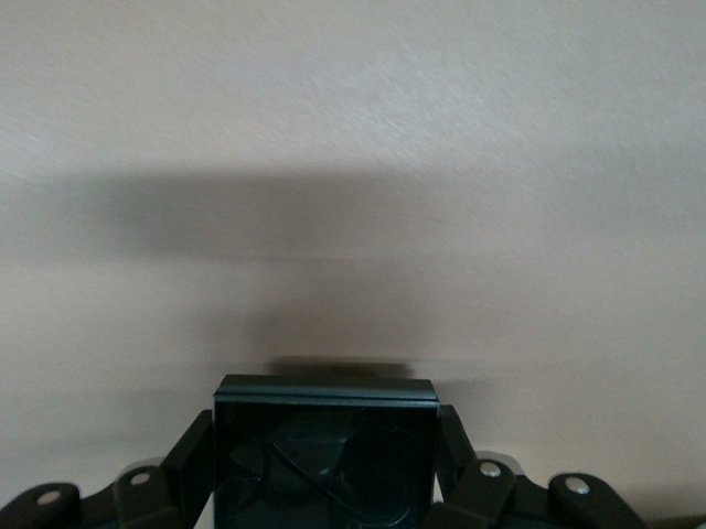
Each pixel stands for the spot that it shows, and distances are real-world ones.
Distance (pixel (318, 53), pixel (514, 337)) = 11.6 cm
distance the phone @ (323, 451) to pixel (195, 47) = 12.9 cm
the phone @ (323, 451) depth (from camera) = 13.3 cm
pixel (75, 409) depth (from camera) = 15.3 cm
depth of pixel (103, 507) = 10.4 cm
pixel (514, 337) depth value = 15.3 cm
